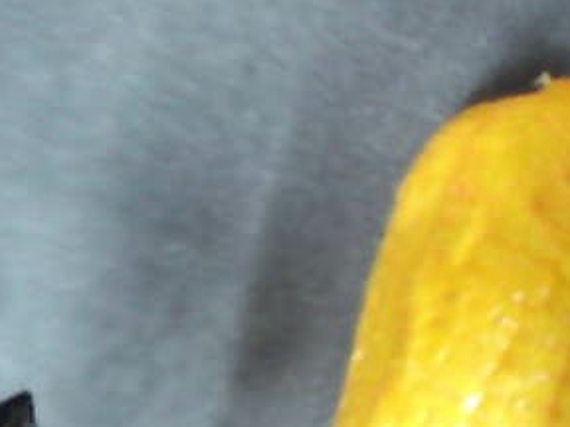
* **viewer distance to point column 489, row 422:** 116mm
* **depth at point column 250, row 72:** 155mm
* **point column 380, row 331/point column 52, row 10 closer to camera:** point column 380, row 331
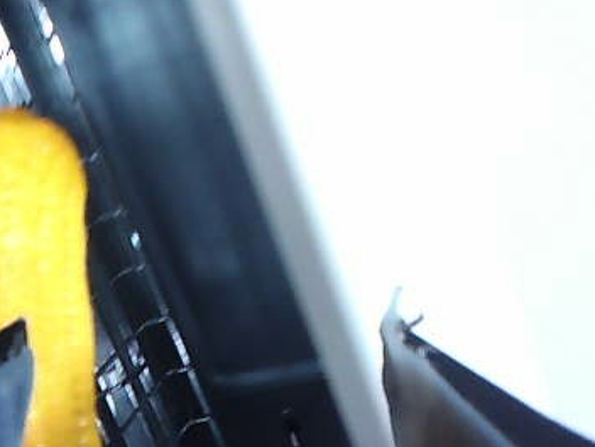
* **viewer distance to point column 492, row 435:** 78mm
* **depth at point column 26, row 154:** 202mm
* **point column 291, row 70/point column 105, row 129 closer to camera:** point column 291, row 70
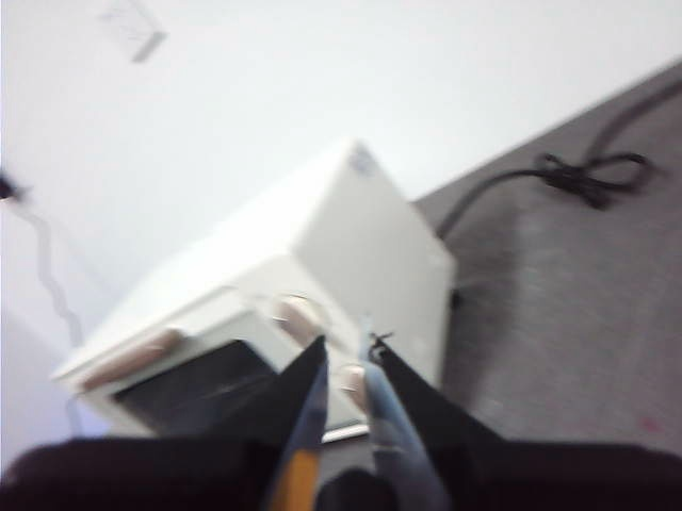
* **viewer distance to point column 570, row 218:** 511mm
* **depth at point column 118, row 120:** 903mm
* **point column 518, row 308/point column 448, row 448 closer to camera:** point column 448, row 448
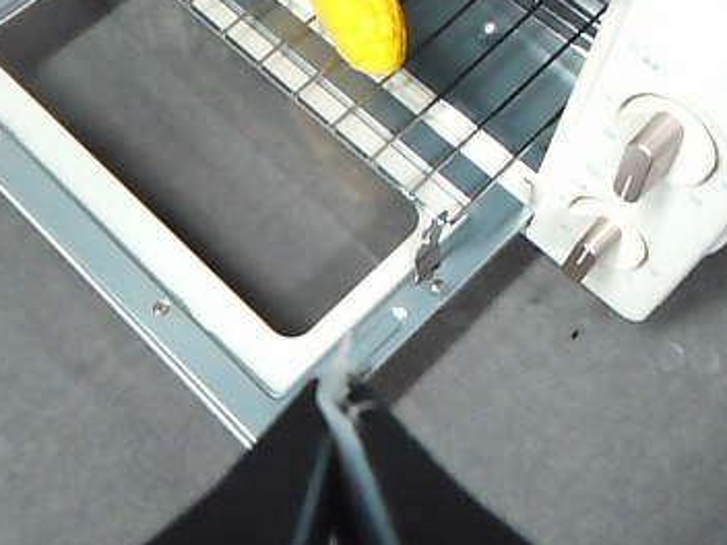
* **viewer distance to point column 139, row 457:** 418mm
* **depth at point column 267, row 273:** 452mm
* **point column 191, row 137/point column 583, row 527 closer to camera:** point column 583, row 527
